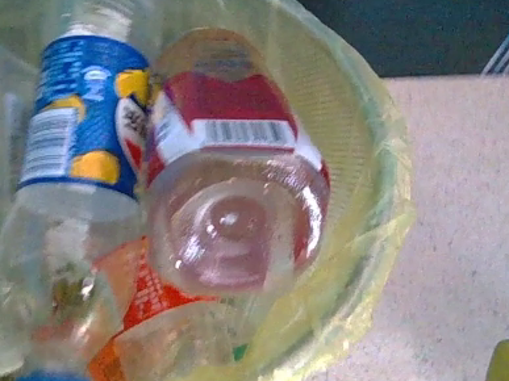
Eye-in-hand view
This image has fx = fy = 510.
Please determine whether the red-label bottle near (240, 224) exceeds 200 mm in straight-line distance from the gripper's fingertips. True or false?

false

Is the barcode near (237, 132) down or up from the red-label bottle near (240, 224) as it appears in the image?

up

